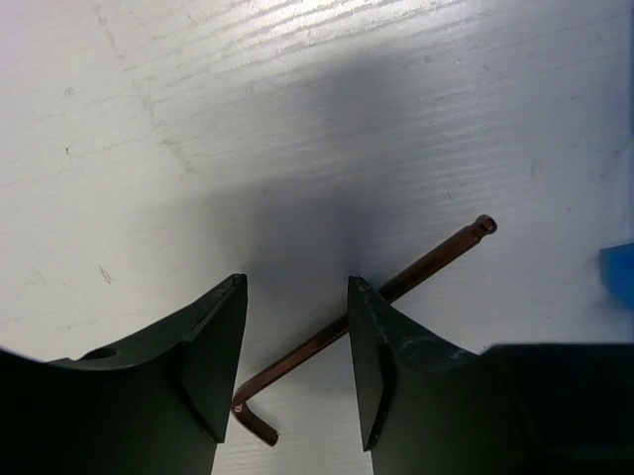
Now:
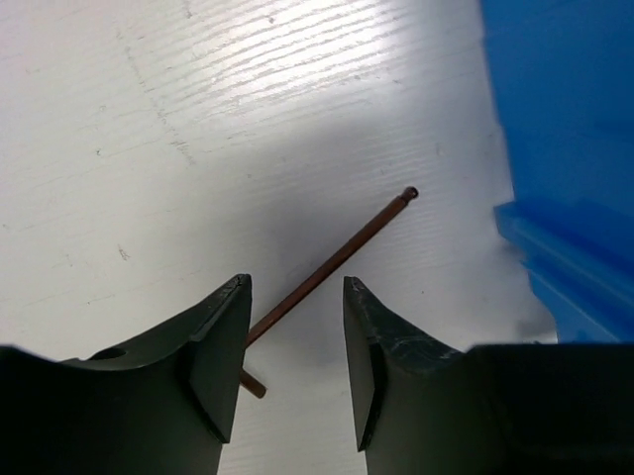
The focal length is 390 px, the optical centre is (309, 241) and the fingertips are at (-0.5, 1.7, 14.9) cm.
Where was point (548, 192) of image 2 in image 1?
out of view
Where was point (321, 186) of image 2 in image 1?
[363, 209]
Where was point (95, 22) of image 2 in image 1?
out of view
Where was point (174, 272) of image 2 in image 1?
[169, 301]
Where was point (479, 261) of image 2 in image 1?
[569, 317]
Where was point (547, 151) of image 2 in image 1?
out of view
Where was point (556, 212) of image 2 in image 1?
out of view
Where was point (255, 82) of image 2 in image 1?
[277, 61]
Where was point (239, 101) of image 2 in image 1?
[253, 88]
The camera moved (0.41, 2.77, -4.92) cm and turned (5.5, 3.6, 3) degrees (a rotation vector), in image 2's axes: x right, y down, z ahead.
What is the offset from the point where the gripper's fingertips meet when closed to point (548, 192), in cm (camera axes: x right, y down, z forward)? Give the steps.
Match in image 1: out of view, so can't triangulate
Depth ≈ 14.9 cm
Right of the camera = (x - centre x) * depth / focal length = (548 - 309) * 14.9 / 390 = 9.1 cm
Down from the camera = (y - centre y) * depth / focal length = (192 - 241) * 14.9 / 390 = -1.9 cm
From the fingertips = (right, down, depth) - fingertips = (9.1, -1.9, 14.9) - (-0.5, 1.7, 14.9) = (9.6, -3.6, 0.0) cm
Between the fingers? no
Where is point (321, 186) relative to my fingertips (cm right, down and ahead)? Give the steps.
Match in image 1: (363, 209)
Lens distortion: small
Without the rotation = (363, 209) rotated by (-5.5, -3.6, -3) degrees = (337, 244)
Parallax in y = 244 - 186 = 58 px
Pixels from centre = 244 - 241 = 3 px
Depth = (focal length * move down - pixels from centre * move ahead) / parallax = (390 * 2.77 - 3 * (-4.92)) / 58 = (1080.3 - (-14.76)) / 58 = 1095.06 / 58 = 18.9 cm
Right of the camera = (x - centre x) * depth / focal length = (321 - 309) * 18.9 / 390 = 0.6 cm
Down from the camera = (y - centre y) * depth / focal length = (186 - 241) * 18.9 / 390 = -2.7 cm
From the fingertips = (right, down, depth) - fingertips = (0.6, -2.7, 18.9) - (-0.5, 1.7, 14.9) = (1.1, -4.4, 4.0) cm
Between the fingers? no
